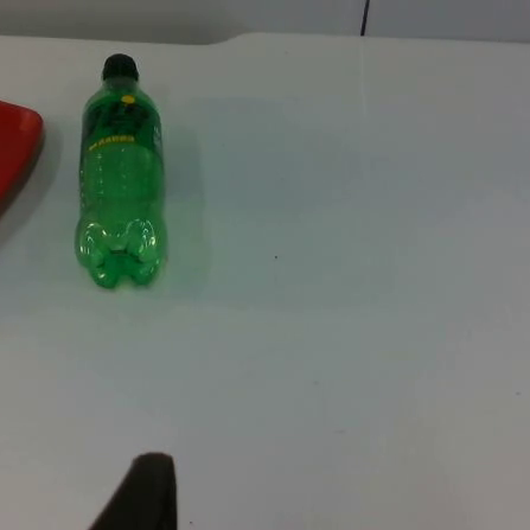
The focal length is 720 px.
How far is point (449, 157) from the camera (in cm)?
60.7
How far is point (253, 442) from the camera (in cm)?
43.3
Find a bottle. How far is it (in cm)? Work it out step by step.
Location: (120, 240)
Opposite edges: (80, 171), (163, 171)
Apparent span = 163 - 80 = 83 px
Physical span: about 6.0 cm
Depth = focal length * physical span / apparent span = 720 * 6.0 / 83 = 52.0 cm
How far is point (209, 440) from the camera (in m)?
0.434
